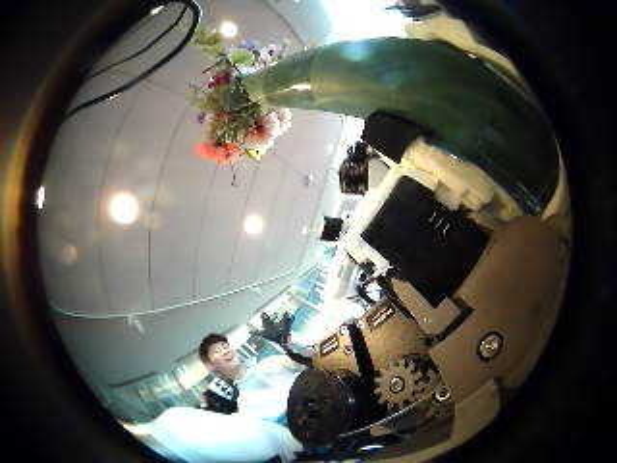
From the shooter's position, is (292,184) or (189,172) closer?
(189,172)

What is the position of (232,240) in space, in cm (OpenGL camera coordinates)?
(-88.7, -14.8, -169.3)

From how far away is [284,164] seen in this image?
205.2cm

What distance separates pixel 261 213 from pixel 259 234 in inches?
12.75

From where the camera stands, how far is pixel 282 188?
2202 mm

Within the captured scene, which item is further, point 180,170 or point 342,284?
point 180,170

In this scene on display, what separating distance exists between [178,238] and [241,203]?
2.650 feet

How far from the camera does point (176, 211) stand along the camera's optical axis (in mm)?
1014

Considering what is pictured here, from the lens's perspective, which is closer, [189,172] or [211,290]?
[189,172]

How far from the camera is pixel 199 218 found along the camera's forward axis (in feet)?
4.081

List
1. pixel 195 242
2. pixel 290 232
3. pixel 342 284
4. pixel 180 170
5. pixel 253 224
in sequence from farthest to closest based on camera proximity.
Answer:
pixel 290 232, pixel 253 224, pixel 195 242, pixel 180 170, pixel 342 284

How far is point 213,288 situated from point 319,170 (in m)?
2.825

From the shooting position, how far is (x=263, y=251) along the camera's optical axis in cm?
229.2

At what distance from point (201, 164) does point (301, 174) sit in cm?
171.6

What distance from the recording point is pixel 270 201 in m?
2.086

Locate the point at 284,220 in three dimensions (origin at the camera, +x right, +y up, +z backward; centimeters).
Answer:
(-34.3, 12.9, -253.1)

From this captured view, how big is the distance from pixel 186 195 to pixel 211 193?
261 millimetres

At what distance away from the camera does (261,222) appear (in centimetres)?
205.5

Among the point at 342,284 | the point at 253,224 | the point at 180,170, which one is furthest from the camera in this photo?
the point at 253,224

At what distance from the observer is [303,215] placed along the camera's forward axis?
3029 millimetres

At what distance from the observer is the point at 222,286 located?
175.9cm

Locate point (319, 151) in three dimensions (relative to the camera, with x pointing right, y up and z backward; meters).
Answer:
(0.301, 1.534, -2.699)

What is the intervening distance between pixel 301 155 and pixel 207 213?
1756 millimetres
